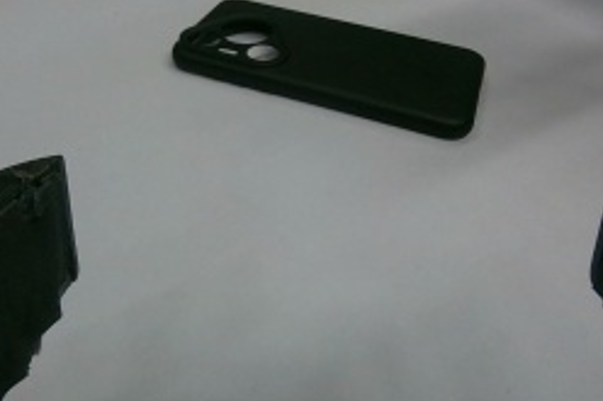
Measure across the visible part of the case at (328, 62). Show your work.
Real span: about 16.0 cm
Opposite edges: (188, 27), (476, 99)
Span in pixels = sqrt((476 - 188)^2 + (99 - 27)^2) = 297 px
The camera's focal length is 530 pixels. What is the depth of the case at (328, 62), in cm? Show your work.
Distance from the camera = focal length * real span / span in pixels = 530 * 16.0 / 297 = 28.6 cm
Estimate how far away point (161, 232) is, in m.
0.21
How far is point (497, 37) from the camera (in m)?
0.33
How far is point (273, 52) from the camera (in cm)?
28.8
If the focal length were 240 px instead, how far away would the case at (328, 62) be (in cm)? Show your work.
Distance from the camera = focal length * real span / span in pixels = 240 * 16.0 / 297 = 12.9 cm
